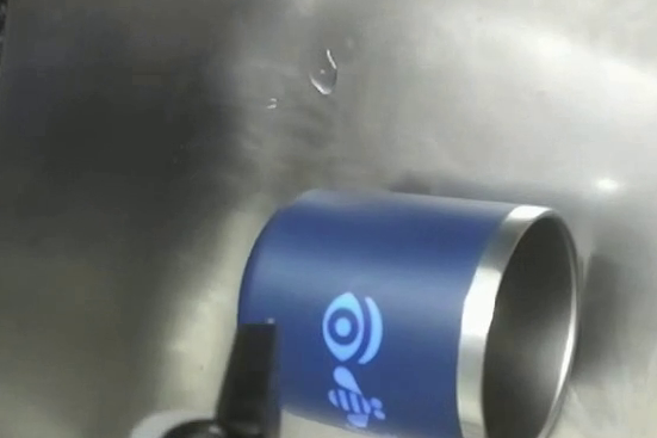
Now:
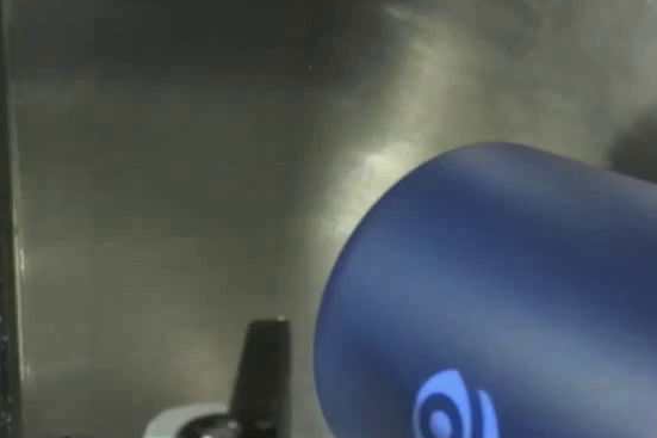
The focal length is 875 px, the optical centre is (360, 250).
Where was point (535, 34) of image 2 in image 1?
[329, 131]
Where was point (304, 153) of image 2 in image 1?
[163, 227]
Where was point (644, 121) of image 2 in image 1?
[405, 175]
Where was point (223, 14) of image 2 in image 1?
[123, 123]
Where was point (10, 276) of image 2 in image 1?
out of view
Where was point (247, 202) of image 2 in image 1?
[125, 264]
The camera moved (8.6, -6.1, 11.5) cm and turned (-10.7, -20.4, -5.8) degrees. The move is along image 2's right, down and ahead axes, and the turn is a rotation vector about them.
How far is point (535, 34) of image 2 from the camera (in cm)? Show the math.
In image 1: (329, 131)
Lens distortion: small
Corrected for the turn = (329, 131) rotated by (10.7, 20.4, 5.8) degrees = (680, -41)
Parallax in x = 680 - 535 = 145 px
Pixels from centre = 680 - 360 = 320 px
Depth = (focal length * move right - pixels from centre * move ahead) / parallax = (875 * 8.6 - 320 * 11.5) / 145 = (7525 - 3680) / 145 = 3845 / 145 = 26.5 cm
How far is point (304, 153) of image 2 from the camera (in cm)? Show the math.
In image 1: (163, 227)
Lens distortion: small
Corrected for the turn = (163, 227) rotated by (10.7, 20.4, 5.8) degrees = (490, 57)
Parallax in x = 490 - 304 = 186 px
Pixels from centre = 490 - 360 = 130 px
Depth = (focal length * move right - pixels from centre * move ahead) / parallax = (875 * 8.6 - 130 * 11.5) / 186 = (7525 - 1495) / 186 = 6030 / 186 = 32.4 cm
